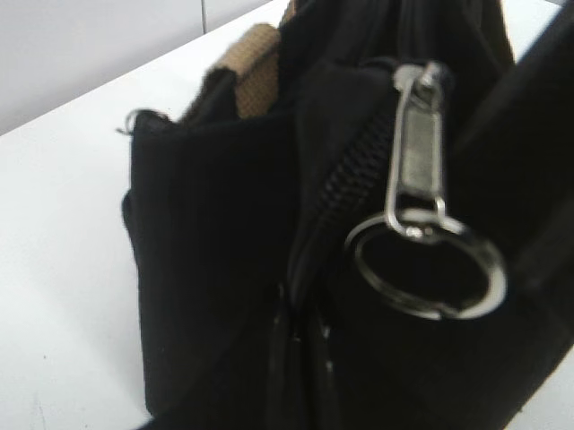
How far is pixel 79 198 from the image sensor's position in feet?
1.039

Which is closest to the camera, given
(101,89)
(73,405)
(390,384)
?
(390,384)

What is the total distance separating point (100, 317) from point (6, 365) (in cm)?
5.1

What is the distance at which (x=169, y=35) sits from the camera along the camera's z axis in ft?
1.576

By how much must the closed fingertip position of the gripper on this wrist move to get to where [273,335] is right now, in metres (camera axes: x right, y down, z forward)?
(-0.005, -0.006, -0.031)

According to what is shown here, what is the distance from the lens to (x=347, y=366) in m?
0.079

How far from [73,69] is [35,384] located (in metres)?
0.300

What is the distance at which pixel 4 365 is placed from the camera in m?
0.240

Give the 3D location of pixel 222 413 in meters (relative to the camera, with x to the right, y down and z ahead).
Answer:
(-0.010, 0.031, 0.064)

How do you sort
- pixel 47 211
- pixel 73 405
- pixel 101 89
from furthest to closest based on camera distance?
pixel 101 89
pixel 47 211
pixel 73 405

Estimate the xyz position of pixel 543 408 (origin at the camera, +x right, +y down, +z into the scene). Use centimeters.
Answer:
(14.6, 11.8, 25.5)

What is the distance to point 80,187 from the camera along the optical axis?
32.3cm

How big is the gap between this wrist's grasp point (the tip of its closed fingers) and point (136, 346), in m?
0.168

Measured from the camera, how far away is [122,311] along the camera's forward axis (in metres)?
0.266

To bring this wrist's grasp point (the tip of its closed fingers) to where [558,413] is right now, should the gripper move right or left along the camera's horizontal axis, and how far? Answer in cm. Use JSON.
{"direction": "right", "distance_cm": 15.2}

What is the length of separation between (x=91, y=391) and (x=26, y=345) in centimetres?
4.8

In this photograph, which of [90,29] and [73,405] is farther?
[90,29]

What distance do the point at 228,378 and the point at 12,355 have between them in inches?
8.96

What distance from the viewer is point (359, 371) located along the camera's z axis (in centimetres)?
7.7

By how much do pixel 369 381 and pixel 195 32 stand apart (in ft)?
1.630

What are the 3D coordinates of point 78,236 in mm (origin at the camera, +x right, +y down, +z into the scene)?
(-141, 23, 296)

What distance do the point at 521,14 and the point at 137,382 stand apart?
56.4 cm

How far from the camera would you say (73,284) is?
10.79 inches

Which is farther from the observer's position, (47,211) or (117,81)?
(117,81)

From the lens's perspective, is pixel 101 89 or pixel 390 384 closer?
pixel 390 384

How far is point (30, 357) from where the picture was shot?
0.244 metres

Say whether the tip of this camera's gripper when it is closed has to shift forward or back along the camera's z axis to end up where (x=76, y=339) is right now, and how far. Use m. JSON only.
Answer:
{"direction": "forward", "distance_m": 0.132}
